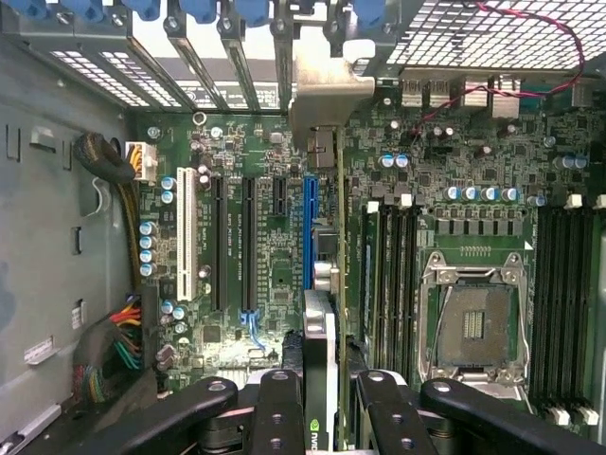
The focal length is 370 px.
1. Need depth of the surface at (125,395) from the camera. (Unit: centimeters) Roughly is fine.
Roughly 20 centimeters from the viewpoint.
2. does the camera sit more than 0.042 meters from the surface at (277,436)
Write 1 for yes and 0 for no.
1
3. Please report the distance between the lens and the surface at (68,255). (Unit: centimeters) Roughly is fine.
Depth: 19 centimeters.
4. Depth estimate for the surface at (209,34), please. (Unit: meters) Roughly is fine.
Somewhere near 0.14 meters.
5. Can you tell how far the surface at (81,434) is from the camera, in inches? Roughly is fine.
6 inches.
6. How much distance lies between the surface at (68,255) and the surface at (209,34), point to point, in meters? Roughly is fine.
Approximately 0.13 meters.
